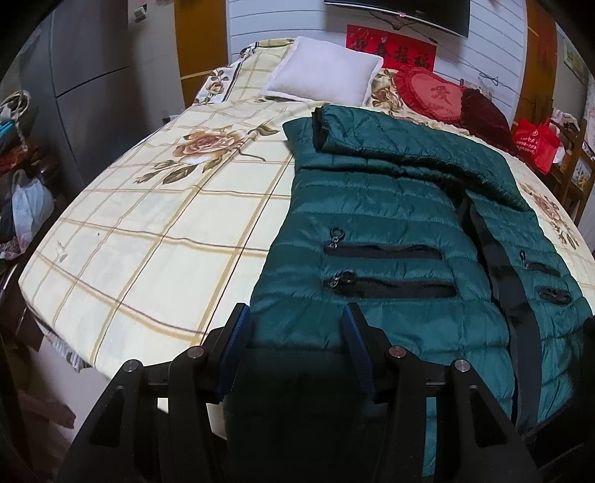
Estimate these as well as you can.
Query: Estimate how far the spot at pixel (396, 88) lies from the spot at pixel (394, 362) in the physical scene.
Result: 123.3 centimeters.
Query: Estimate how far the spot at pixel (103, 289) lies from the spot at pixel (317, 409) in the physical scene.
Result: 25.0 centimeters.
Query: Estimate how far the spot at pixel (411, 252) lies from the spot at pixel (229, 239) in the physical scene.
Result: 18.3 centimeters.
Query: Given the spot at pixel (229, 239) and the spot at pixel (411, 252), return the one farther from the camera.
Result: The spot at pixel (229, 239).
